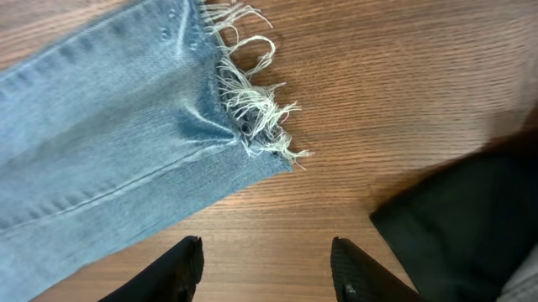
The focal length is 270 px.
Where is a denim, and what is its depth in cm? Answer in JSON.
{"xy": [123, 155], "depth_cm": 19.8}
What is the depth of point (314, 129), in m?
0.168
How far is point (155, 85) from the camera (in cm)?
17.0
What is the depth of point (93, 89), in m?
0.178
